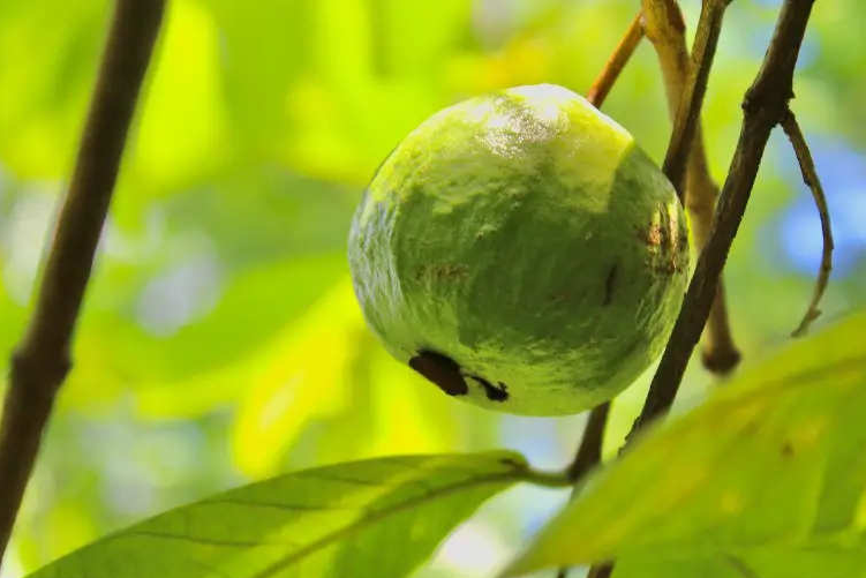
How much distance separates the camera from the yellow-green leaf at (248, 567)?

About 27.2 centimeters

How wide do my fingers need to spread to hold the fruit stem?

About 0.3 centimeters

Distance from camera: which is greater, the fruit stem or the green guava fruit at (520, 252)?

The fruit stem

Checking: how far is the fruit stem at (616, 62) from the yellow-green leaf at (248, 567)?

About 10.9 centimeters

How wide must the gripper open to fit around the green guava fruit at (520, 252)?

About 5.2 centimeters

